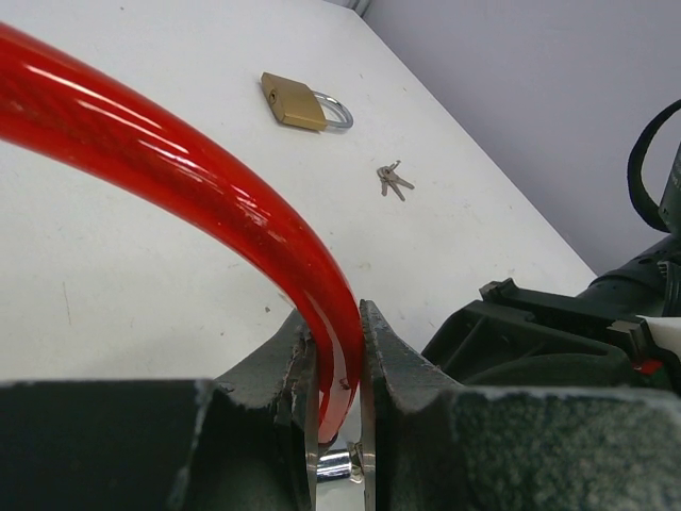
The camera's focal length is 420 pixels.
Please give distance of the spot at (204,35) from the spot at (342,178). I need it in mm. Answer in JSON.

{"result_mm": 209}

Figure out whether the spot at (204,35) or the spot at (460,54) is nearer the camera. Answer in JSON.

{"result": "spot at (204,35)"}

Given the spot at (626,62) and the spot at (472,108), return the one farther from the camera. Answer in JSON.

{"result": "spot at (472,108)"}

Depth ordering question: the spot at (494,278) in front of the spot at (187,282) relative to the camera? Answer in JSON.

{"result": false}

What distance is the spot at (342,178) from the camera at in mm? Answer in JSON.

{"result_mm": 398}

